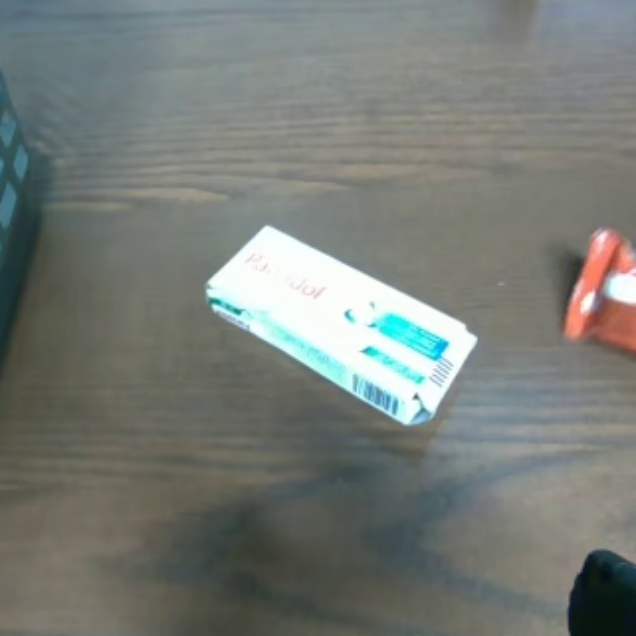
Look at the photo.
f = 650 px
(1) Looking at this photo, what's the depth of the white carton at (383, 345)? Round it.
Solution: ~12 in
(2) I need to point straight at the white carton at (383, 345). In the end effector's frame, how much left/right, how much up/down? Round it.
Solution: 2 in to the right, 2 in down
